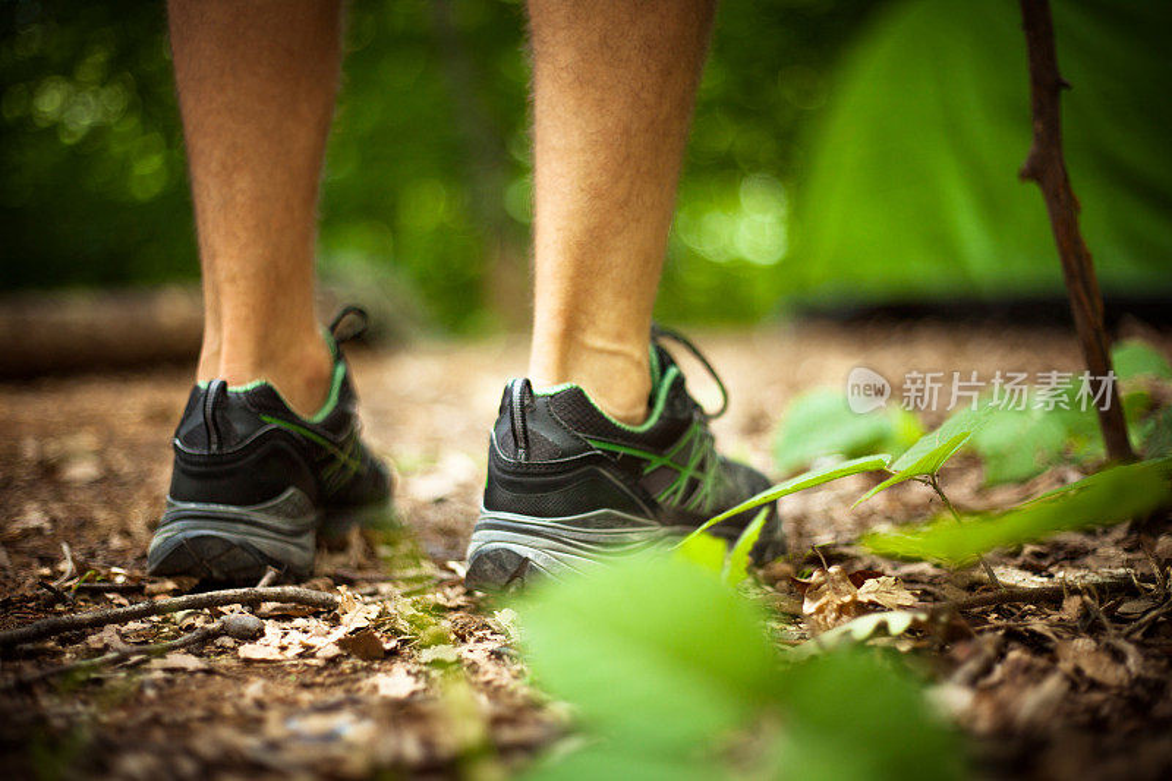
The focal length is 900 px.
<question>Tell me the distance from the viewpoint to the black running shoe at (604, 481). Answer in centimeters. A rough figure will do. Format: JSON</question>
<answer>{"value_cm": 51}</answer>
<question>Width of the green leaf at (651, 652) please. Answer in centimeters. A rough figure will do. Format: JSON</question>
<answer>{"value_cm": 6}</answer>
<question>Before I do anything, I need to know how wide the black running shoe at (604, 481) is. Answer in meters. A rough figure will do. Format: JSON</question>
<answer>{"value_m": 0.10}</answer>
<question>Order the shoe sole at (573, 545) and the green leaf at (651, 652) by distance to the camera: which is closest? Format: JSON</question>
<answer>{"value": "green leaf"}</answer>
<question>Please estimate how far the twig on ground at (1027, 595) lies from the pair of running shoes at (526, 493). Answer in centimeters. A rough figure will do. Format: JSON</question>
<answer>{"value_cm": 26}</answer>
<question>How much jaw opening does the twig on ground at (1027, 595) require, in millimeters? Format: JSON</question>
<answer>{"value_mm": 7}</answer>
